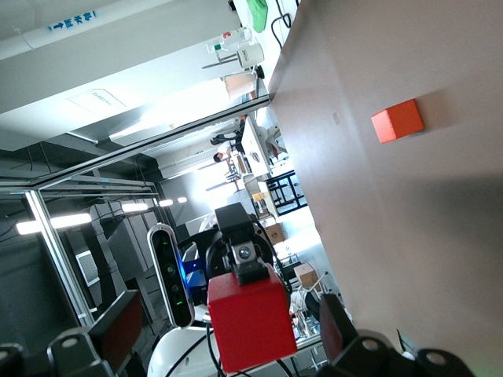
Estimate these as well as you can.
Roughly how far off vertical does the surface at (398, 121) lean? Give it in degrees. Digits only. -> 2
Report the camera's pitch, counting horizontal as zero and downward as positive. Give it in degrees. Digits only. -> 3
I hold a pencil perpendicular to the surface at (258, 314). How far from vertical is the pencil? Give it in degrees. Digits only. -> 89
